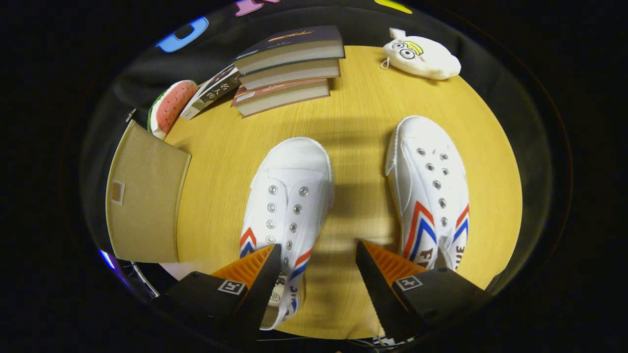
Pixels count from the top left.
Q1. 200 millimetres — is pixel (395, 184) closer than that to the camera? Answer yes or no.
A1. Yes.

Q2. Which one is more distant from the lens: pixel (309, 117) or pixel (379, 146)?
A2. Pixel (309, 117).

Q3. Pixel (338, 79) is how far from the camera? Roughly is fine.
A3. 255 millimetres.

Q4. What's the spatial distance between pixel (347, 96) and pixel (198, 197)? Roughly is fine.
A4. 336 millimetres.

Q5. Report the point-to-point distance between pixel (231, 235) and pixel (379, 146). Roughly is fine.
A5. 255 millimetres.

